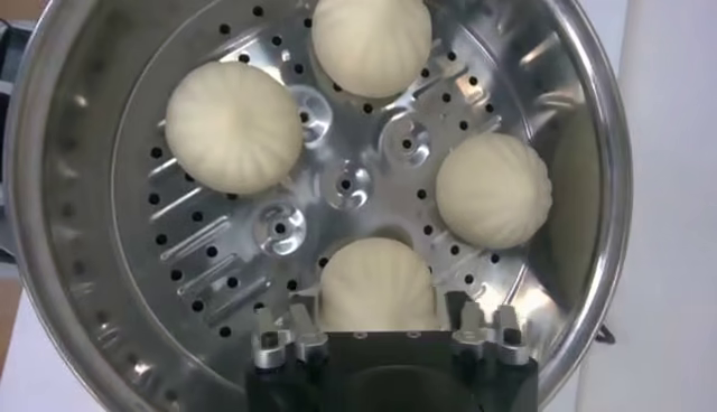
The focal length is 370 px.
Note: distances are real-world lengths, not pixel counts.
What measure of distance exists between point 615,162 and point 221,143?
0.694 ft

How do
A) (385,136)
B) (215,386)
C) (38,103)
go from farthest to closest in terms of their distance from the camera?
1. (385,136)
2. (215,386)
3. (38,103)

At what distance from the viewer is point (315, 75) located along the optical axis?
243 millimetres

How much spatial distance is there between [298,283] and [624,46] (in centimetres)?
49.9

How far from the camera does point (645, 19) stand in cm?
44.8

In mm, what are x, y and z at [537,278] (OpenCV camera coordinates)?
(117, 43, 244)

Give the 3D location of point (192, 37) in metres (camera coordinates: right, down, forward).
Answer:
(-0.107, -0.110, 0.230)

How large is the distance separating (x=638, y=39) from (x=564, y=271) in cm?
40.6

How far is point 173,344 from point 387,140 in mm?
182

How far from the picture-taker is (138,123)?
221 mm

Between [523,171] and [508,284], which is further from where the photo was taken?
[508,284]

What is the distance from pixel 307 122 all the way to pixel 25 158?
5.58 inches

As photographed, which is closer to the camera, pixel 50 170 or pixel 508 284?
pixel 50 170

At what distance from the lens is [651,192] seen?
40.8 centimetres

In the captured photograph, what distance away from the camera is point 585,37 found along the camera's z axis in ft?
0.661

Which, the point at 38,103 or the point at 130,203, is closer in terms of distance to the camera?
the point at 38,103

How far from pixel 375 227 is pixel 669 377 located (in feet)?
1.331

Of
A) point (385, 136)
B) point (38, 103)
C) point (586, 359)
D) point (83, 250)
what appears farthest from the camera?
point (586, 359)

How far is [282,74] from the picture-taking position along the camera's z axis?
240mm

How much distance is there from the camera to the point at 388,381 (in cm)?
13.3

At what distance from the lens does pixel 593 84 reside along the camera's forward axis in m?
0.206

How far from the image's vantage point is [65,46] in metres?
0.160

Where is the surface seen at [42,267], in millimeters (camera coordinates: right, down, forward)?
(-132, 22, 151)
